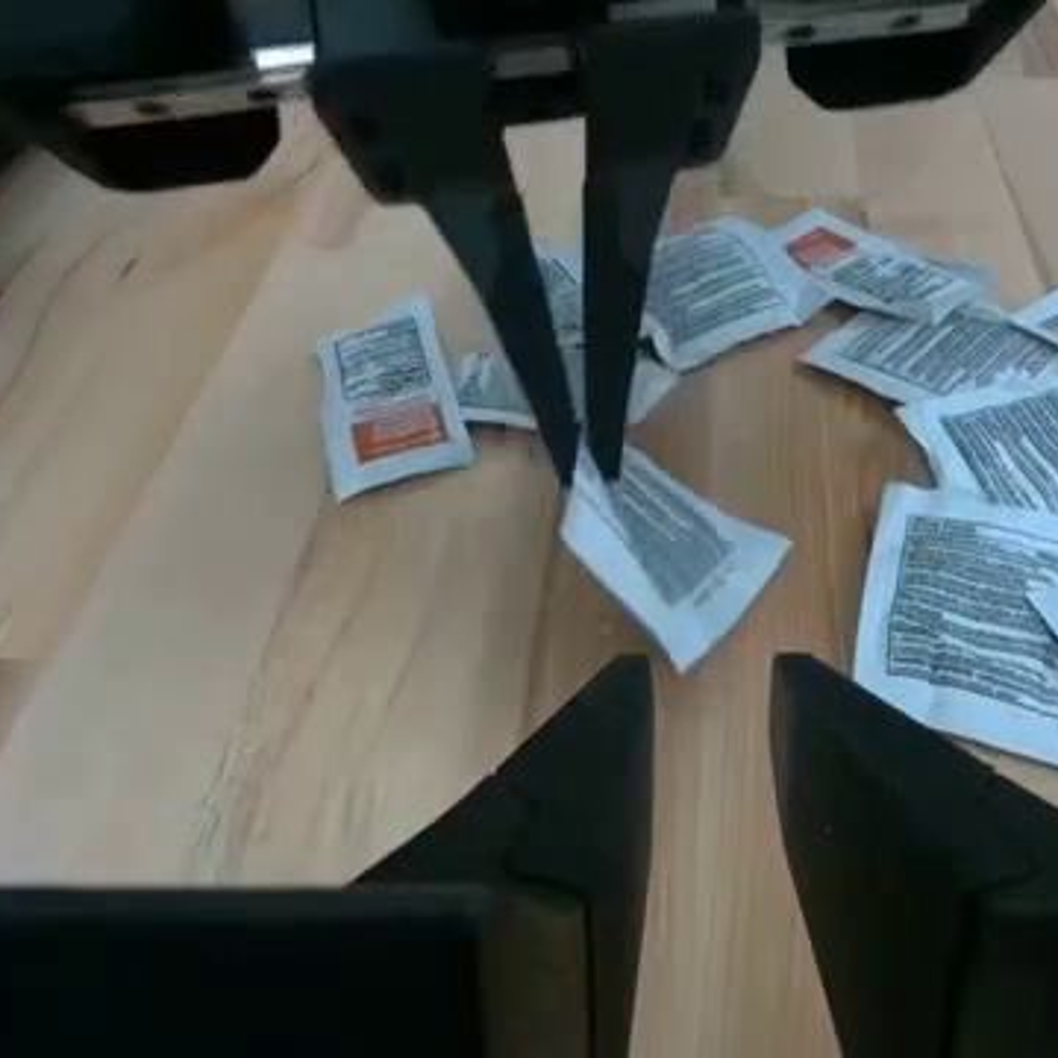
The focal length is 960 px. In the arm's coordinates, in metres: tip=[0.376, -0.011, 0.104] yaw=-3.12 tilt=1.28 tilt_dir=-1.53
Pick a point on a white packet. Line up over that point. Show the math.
White packet: pixel (959, 659)
Going straight down, the gripper lands at: (725, 975)
Offset right in the image ≈ 0.048 m
Offset up in the image ≈ 0.052 m
Image right, in the arm's axes = (cos(yaw), sin(yaw)) = (cos(-3.12), sin(-3.12)) = (-1.000, -0.022)
Image up, in the arm's axes = (-sin(yaw), cos(yaw)) = (0.022, -1.000)
Move = offset right × image right + offset up × image up = 0.048 × (-1.000, -0.022) + 0.052 × (0.022, -1.000) = (-0.047, -0.053) m
Goal = tip + move = (0.376, -0.011) + (-0.047, -0.053) = (0.329, -0.064) m
Distance to move = √((-0.047)² + (-0.053)²) = 0.071 m
Lined up to begin with (within 0.02 m)? 0.071 ≥ 0.02, so no
